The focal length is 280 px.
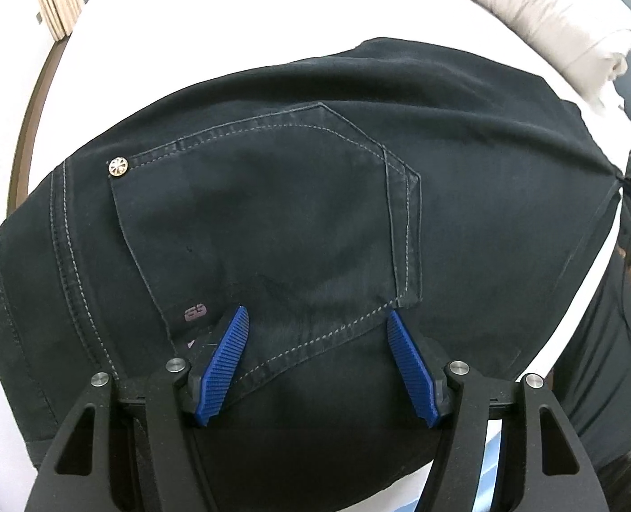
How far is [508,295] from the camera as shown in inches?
5.21

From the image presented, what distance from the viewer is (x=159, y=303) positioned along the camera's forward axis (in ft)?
0.34

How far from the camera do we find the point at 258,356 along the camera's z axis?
0.11 m

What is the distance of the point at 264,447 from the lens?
0.10 metres

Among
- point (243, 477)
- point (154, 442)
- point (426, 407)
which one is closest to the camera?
point (154, 442)

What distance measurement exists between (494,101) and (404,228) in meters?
0.15

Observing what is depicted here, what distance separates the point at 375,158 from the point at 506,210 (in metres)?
0.09

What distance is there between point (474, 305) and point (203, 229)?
13.8 centimetres

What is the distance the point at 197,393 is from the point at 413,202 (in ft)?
0.41

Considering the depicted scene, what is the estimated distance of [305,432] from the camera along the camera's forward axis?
10.5 centimetres

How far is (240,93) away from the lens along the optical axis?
5.01 inches

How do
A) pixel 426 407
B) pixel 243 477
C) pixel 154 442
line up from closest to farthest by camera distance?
pixel 154 442
pixel 426 407
pixel 243 477

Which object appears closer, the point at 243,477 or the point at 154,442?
the point at 154,442

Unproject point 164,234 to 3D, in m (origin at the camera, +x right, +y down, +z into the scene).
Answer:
(-0.065, -0.009, 0.107)

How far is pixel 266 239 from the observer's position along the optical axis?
4.63 inches

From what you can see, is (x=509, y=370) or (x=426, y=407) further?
(x=509, y=370)

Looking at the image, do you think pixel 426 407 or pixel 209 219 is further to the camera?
pixel 209 219

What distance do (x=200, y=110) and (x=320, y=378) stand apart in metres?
0.14

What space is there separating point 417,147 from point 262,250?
0.10m

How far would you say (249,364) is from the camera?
0.11 metres

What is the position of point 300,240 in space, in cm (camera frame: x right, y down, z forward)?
(-0.6, -0.7, 11.9)

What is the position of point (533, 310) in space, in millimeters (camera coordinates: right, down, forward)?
(135, 36, 132)

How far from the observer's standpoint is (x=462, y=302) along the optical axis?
0.13 metres
